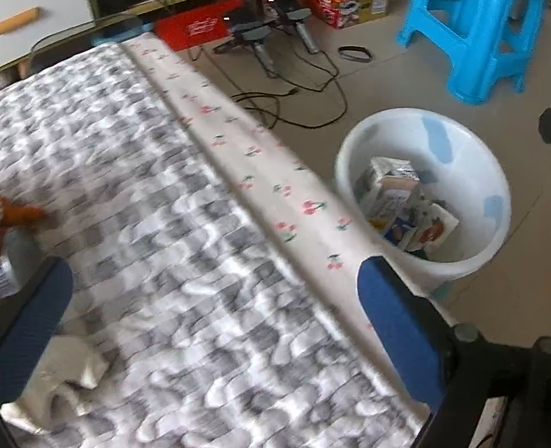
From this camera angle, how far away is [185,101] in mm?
340

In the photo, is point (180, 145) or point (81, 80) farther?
point (81, 80)

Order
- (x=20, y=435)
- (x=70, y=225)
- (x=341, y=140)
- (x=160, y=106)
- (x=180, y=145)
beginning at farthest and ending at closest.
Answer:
1. (x=341, y=140)
2. (x=160, y=106)
3. (x=180, y=145)
4. (x=70, y=225)
5. (x=20, y=435)

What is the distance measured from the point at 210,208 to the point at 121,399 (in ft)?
0.514

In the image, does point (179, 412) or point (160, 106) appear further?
point (160, 106)

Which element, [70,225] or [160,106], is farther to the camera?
[160,106]

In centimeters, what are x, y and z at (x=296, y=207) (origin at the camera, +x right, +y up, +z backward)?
(1.6, 1.3, -28.0)

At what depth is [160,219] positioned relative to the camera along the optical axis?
0.260 m

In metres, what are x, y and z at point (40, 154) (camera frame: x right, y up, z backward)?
(-0.231, 0.062, -0.285)

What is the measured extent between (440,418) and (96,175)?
0.302 meters

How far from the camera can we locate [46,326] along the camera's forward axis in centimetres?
8.2

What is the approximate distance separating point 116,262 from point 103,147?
123 mm

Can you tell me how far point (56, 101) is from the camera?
326mm

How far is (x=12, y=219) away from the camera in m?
0.228

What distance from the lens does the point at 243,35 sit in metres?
0.779

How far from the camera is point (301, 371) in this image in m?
0.209

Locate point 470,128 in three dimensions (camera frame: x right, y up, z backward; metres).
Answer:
(0.528, 0.223, -0.805)

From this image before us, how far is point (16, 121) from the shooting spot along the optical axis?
30.7 cm

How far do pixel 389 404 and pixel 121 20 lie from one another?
0.888 meters

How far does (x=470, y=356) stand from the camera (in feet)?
0.228

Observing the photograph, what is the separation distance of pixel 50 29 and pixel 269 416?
0.827 m

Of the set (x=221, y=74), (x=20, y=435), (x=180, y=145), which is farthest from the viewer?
(x=221, y=74)

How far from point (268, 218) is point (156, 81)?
0.216 metres
